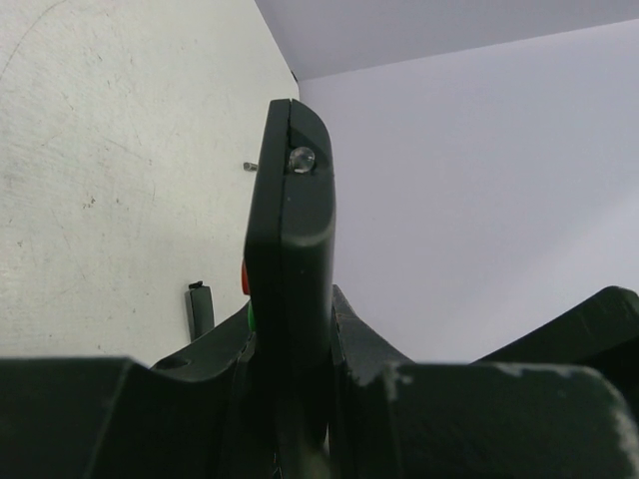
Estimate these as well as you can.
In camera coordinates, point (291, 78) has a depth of eighty-five centimetres.
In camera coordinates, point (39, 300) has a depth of twenty-one centimetres.
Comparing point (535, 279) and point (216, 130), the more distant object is point (535, 279).
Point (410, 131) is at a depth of eighty-eight centimetres.
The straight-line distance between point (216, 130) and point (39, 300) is twenty-nine centimetres.
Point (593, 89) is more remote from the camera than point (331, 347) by seventy-three centimetres.
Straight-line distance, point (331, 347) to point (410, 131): eighty-seven centimetres.
